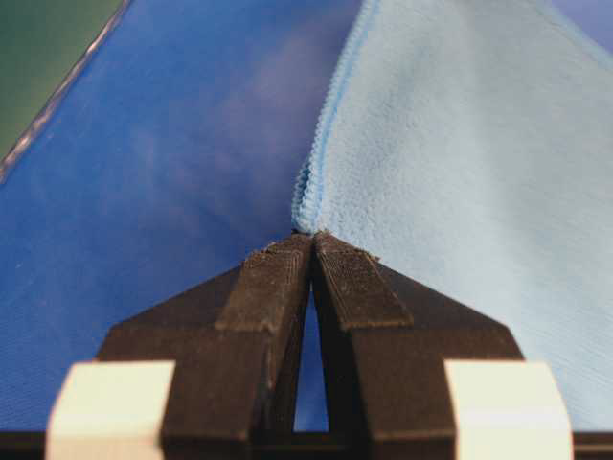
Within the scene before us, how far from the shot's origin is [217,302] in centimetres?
10.6

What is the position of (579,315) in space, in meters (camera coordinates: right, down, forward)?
(0.101, 0.032, 0.215)

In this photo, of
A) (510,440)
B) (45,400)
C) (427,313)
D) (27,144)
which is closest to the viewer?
(510,440)

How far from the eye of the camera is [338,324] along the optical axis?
10.6 centimetres

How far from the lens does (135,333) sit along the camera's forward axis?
0.093 metres

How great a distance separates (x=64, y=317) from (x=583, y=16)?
0.822ft

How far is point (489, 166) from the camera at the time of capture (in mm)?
235

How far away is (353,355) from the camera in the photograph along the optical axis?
92 millimetres

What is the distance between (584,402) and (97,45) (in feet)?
0.781

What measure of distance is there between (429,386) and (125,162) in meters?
0.188

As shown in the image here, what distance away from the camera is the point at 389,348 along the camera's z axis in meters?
0.090

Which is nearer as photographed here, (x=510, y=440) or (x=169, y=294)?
(x=510, y=440)

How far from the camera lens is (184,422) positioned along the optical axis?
8.0cm

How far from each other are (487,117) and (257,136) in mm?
92

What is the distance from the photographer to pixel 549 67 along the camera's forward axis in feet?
0.828

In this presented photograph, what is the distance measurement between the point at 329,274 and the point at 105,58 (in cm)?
18.5

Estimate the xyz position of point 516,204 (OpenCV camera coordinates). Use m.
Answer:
(0.084, -0.008, 0.231)

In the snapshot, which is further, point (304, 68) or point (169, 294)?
point (304, 68)

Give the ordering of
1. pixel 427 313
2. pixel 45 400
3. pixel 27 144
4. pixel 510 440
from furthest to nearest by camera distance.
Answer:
pixel 27 144, pixel 45 400, pixel 427 313, pixel 510 440

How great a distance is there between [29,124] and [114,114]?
35 mm

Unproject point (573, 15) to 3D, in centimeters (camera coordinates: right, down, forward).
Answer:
(12.3, -9.3, 26.8)

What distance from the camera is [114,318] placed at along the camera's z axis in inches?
8.67
